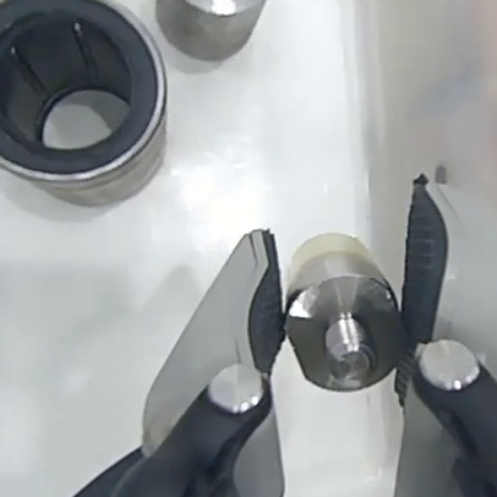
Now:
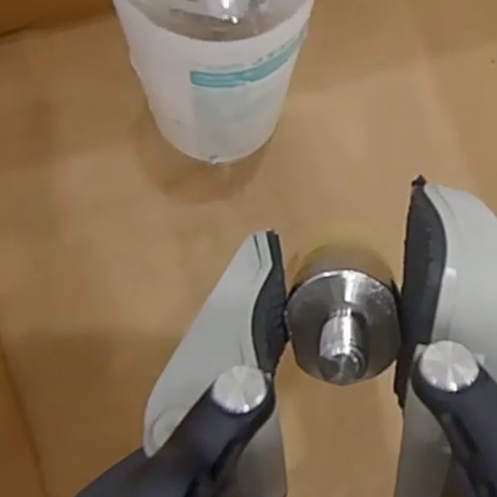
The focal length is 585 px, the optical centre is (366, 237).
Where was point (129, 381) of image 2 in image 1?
hidden
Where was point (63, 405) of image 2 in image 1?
hidden
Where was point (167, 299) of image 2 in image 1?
out of view
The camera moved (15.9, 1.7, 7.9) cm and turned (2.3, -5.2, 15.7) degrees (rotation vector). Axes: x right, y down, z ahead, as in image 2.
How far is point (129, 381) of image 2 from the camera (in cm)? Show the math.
In image 1: hidden, so can't triangulate
Depth by eye ≈ 16.8 cm
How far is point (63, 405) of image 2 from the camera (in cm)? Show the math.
In image 1: hidden, so can't triangulate
Depth by eye ≈ 16.3 cm
